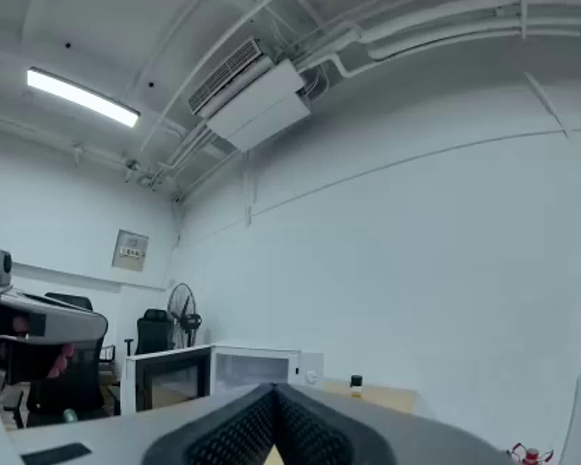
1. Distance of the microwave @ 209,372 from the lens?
around 0.604 meters
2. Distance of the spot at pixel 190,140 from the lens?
around 2.297 meters
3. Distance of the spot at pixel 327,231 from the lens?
around 1.499 meters
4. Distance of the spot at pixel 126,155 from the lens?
around 2.371 meters
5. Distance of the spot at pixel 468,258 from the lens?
around 0.911 meters
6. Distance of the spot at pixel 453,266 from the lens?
around 0.946 meters
